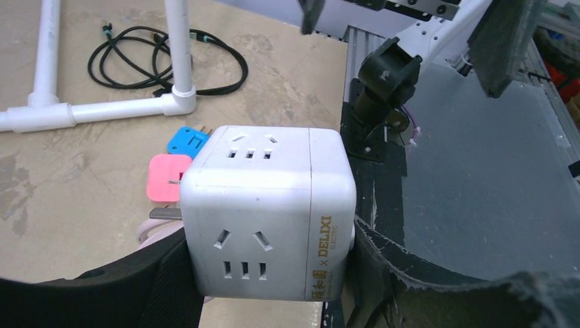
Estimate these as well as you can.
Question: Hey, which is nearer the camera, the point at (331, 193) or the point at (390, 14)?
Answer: The point at (331, 193)

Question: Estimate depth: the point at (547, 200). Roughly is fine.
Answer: 0.56 metres

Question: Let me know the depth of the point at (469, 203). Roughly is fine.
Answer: 0.51 metres

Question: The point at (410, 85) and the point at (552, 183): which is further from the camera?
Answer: The point at (552, 183)

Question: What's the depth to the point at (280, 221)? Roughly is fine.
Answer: 0.09 metres

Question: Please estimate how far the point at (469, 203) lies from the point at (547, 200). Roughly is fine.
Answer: 0.19 metres

